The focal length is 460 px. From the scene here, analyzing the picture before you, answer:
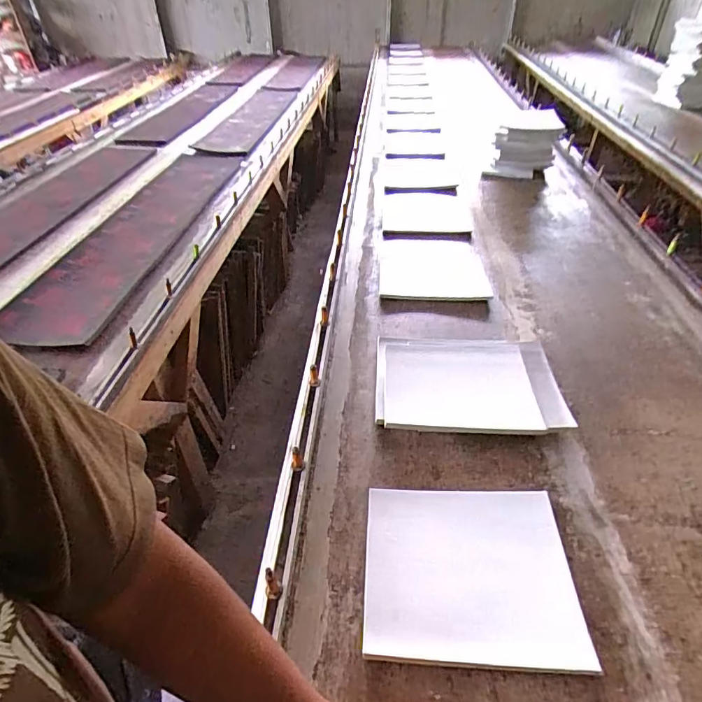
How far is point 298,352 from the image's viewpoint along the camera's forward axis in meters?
2.148

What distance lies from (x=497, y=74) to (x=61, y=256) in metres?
2.293

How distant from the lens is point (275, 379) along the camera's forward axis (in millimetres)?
2040

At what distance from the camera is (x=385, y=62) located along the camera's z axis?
2.467 m

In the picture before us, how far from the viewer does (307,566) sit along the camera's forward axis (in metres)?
0.642

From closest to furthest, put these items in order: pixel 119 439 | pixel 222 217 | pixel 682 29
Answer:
pixel 119 439, pixel 222 217, pixel 682 29

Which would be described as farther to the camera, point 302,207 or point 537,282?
point 302,207

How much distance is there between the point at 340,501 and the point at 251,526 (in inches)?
37.94

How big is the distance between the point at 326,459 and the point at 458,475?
8.46 inches

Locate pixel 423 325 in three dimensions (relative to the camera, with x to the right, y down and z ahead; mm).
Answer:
(156, -55, 1003)

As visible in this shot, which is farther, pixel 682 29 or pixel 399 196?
pixel 682 29

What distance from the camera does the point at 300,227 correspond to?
2861 mm

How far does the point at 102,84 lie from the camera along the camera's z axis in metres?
2.329

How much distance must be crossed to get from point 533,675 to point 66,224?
1584 millimetres

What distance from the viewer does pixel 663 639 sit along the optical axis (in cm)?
56.0

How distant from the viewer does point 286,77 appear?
227.3 centimetres

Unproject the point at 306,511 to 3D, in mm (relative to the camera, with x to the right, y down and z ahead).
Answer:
(-66, 239, 692)

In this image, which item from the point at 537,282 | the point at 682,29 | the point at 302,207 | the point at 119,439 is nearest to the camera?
the point at 119,439

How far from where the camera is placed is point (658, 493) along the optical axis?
705 millimetres

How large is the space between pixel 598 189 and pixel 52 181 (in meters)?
1.849

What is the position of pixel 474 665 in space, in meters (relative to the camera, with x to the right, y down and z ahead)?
(0.143, 0.365, 0.539)

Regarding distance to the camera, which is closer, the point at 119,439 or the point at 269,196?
the point at 119,439

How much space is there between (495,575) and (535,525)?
94mm
